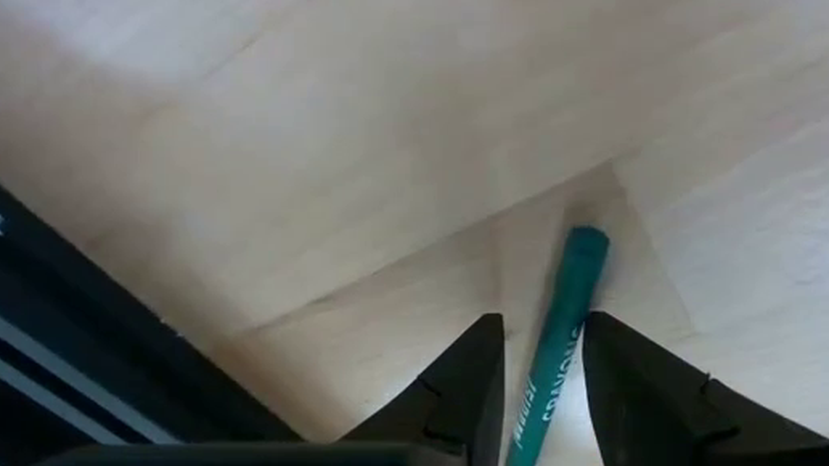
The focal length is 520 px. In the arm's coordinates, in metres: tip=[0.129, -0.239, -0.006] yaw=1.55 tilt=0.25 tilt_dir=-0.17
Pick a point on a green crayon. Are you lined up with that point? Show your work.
Green crayon: pixel (553, 355)
Spot straight below the gripper: (538, 323)
Gap right in the picture ≈ 0.003 m
Gap up in the picture ≈ -0.007 m
Picture right, in the arm's axes = (cos(yaw), sin(yaw)) = (cos(1.55), sin(1.55)) = (0.021, 1.000)
Picture up, in the arm's axes = (-sin(yaw), cos(yaw)) = (-1.000, 0.021)
Move = gap right × picture right + gap up × picture up = 0.003 × (0.021, 1.000) + (-0.007) × (-1.000, 0.021) = (0.007, 0.003) m
Goal = tip + move = (0.129, -0.239) + (0.007, 0.003) = (0.136, -0.236) m
Length of the move = √(0.007² + 0.003²) = 0.008 m
Lined up (within 0.02 m)? 0.008 < 0.02, so yes
